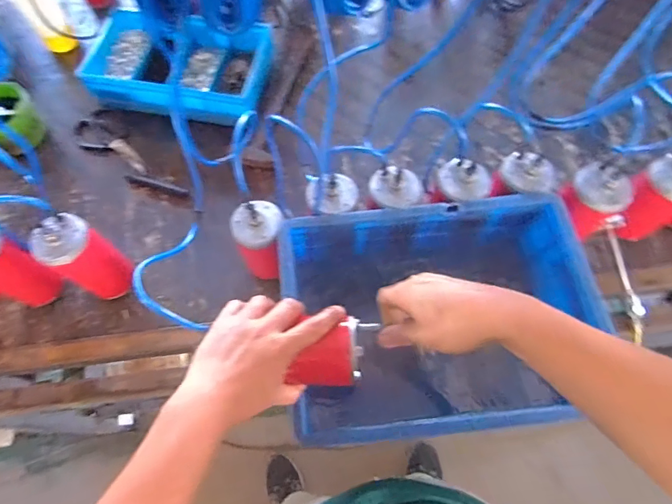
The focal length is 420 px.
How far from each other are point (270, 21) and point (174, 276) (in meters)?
0.535

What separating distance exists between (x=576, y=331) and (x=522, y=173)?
0.343 metres

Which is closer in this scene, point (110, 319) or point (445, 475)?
point (110, 319)

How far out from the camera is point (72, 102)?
0.846 metres

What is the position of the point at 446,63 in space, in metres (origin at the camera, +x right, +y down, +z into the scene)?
(0.227, -0.389, 0.888)

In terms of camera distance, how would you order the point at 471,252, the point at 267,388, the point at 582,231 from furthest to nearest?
the point at 582,231
the point at 471,252
the point at 267,388

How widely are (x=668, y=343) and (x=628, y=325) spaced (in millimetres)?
931

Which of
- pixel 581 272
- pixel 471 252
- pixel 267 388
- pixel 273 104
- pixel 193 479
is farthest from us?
pixel 273 104

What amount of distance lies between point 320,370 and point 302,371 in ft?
0.074

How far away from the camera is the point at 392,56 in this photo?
904 millimetres

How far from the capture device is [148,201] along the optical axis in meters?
0.752

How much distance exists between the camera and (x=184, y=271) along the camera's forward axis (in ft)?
2.318

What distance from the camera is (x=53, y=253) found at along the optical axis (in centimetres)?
53.3

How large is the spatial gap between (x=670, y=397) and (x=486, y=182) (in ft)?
1.227

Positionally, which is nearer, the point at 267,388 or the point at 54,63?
the point at 267,388

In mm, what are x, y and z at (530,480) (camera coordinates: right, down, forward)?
(573, 680, 1293)

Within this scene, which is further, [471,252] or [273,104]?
[273,104]

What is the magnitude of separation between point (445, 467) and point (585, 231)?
34.41 inches

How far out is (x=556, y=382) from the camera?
0.373 metres

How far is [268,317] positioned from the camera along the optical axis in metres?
0.442

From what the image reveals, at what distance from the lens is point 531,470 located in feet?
4.255

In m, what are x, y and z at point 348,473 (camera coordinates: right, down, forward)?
(0.036, 0.682, 1.300)

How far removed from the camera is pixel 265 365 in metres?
0.412
